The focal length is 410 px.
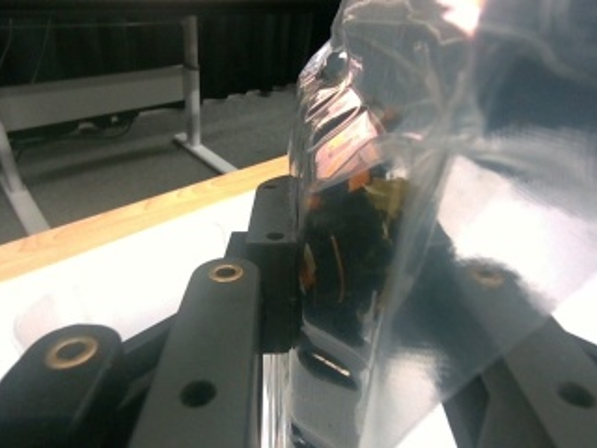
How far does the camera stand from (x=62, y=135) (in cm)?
193.1

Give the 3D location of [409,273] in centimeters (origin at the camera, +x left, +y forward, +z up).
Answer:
(-1.8, 6.6, -0.8)

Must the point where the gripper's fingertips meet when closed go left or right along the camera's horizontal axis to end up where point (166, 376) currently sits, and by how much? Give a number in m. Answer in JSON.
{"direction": "left", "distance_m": 0.024}

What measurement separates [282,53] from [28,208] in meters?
1.73

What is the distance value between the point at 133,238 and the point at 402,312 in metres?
0.35

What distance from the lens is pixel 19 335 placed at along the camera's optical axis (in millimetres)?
277

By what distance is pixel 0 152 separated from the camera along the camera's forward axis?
53.81 inches

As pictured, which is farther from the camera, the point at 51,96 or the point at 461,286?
the point at 51,96

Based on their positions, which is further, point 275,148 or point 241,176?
point 275,148

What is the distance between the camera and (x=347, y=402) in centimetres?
8.3

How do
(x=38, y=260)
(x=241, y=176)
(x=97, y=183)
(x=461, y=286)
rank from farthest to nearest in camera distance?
(x=97, y=183) → (x=241, y=176) → (x=38, y=260) → (x=461, y=286)

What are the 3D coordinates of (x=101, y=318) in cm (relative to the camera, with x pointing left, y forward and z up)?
(14.3, 29.5, -6.9)

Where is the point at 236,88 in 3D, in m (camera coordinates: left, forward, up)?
(0.378, 2.461, 0.821)

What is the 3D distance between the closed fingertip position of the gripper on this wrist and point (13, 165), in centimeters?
165.4

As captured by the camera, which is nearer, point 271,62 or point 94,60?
point 94,60

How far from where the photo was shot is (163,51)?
6.425 ft

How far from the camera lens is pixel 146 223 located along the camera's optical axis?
403 mm

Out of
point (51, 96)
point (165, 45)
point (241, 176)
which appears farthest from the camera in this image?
point (165, 45)

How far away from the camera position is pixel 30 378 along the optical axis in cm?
5.6

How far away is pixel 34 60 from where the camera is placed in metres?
1.63

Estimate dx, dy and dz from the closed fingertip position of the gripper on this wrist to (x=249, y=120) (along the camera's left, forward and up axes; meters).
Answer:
(0.282, 2.164, 0.575)

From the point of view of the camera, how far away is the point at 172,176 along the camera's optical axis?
1757 millimetres

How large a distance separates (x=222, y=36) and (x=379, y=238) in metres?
2.43

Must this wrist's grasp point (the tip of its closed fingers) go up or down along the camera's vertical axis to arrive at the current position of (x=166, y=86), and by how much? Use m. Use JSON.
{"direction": "up", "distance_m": 0.591}

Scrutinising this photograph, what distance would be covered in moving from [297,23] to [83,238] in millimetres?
2465

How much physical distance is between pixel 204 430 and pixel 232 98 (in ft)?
8.68
